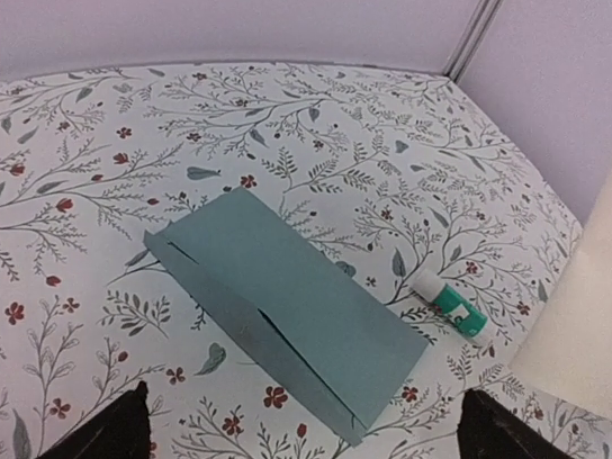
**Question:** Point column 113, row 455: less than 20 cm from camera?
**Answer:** Yes.

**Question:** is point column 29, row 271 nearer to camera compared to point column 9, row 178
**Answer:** Yes.

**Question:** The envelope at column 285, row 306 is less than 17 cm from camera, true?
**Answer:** No.

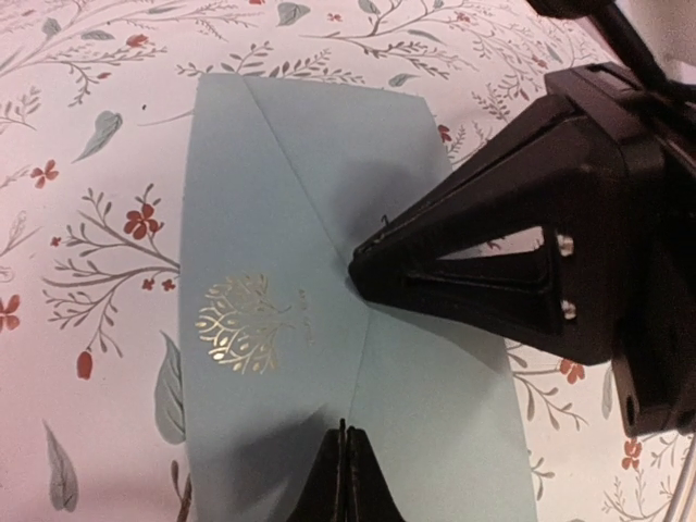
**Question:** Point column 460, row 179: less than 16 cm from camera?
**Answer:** Yes.

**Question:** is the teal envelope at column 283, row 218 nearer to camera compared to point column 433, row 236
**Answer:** No.

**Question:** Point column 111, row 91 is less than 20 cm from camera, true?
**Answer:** Yes.

